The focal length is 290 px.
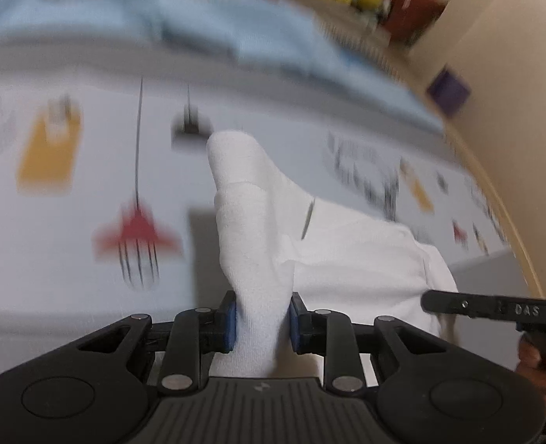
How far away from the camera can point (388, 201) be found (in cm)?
42.7

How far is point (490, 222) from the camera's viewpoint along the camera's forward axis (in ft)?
2.133

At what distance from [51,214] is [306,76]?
1.783ft

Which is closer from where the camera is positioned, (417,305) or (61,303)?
(61,303)

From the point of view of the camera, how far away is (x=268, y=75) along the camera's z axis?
50.5cm

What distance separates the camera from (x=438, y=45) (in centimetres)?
108.9

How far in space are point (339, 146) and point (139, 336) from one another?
0.436 meters

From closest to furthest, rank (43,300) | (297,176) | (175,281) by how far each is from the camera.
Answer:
(43,300) < (175,281) < (297,176)

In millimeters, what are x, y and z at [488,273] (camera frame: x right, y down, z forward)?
(454, 104, 479)

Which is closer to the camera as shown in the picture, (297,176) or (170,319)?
(170,319)

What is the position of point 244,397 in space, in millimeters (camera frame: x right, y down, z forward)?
(-6, 38, 55)

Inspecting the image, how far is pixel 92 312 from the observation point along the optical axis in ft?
0.557

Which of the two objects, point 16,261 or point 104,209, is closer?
point 16,261

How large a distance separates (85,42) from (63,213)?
36.4 cm

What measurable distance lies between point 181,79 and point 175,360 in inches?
16.46

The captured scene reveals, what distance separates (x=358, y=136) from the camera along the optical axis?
1.679ft

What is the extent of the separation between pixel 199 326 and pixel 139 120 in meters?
0.288

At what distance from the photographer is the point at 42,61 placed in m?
0.277

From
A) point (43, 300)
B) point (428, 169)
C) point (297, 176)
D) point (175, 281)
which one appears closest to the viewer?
point (43, 300)

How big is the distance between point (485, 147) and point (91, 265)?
1526mm

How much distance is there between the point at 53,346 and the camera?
5.57 inches

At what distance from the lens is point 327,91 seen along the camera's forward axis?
582 millimetres

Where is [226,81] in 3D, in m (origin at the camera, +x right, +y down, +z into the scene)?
(-0.074, -0.229, 0.428)
